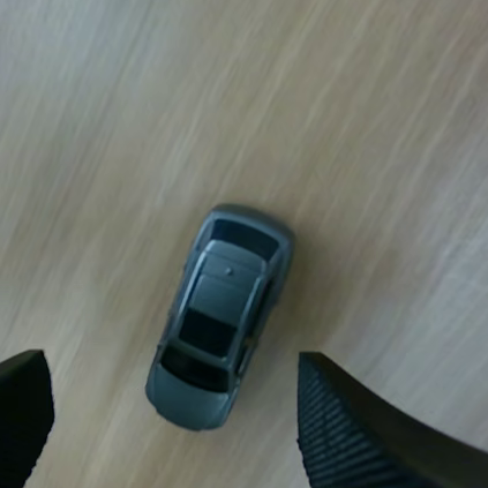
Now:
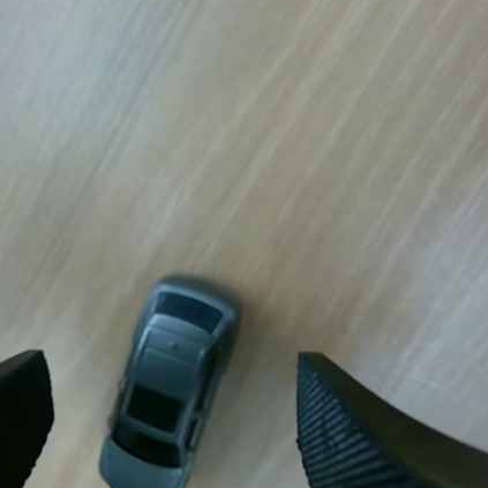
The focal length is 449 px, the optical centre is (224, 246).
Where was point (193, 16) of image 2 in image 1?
out of view
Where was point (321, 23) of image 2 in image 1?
out of view
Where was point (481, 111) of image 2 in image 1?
out of view
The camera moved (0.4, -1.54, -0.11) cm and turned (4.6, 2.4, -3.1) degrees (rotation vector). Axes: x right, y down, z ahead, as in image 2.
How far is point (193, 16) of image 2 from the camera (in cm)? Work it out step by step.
Match in image 1: out of view, so can't triangulate
Depth ≈ 11.7 cm
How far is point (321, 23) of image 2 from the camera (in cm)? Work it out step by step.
Match in image 1: out of view, so can't triangulate
Depth ≈ 11.3 cm
